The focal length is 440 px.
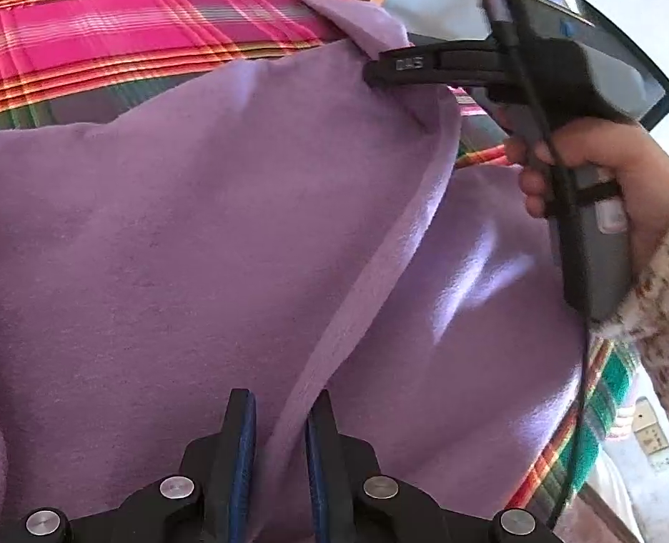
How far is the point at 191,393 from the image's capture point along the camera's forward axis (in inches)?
4.69

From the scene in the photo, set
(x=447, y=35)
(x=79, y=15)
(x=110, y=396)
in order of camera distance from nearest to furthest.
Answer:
(x=110, y=396) → (x=79, y=15) → (x=447, y=35)

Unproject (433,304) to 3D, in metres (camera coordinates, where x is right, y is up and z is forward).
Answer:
(0.041, -0.014, 0.181)

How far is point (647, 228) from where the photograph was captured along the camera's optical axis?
17.8 centimetres

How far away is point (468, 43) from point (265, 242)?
130 millimetres

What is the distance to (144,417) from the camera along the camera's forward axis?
0.359ft

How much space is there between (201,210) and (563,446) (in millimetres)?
205

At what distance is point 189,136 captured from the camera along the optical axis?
0.171 metres

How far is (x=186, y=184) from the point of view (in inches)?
6.21

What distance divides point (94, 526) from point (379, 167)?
0.646 ft

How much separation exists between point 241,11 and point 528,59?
24.7 centimetres

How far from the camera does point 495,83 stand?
0.182 metres

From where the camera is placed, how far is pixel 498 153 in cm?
33.9

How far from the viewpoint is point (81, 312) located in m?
0.115

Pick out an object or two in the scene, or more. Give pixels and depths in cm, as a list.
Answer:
- purple garment [116, 254]: 13.0 cm
- pink plaid bedcover [58, 4]: 23.0 cm

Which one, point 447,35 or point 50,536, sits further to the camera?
point 447,35

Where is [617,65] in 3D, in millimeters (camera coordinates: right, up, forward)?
(129, 91, 151)

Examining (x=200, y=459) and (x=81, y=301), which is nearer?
(x=200, y=459)
